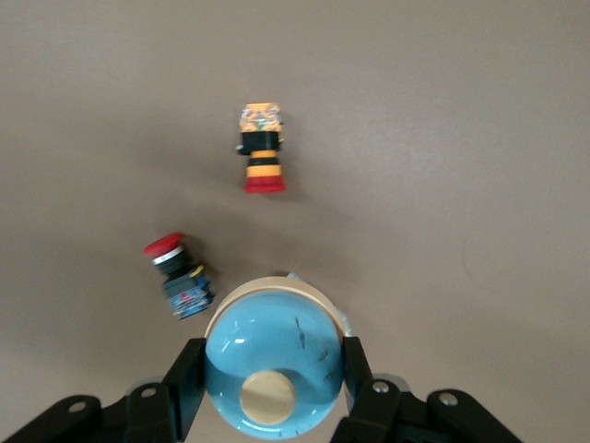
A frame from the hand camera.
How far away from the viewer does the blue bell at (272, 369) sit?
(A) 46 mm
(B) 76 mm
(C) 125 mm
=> (C) 125 mm
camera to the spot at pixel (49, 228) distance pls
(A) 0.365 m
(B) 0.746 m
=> (A) 0.365 m
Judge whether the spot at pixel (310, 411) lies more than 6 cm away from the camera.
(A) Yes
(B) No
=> (A) Yes
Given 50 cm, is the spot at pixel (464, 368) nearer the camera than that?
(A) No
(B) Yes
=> (B) Yes
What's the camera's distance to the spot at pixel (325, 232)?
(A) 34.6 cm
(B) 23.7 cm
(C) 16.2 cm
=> (A) 34.6 cm
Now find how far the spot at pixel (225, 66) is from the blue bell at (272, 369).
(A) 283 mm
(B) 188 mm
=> (A) 283 mm
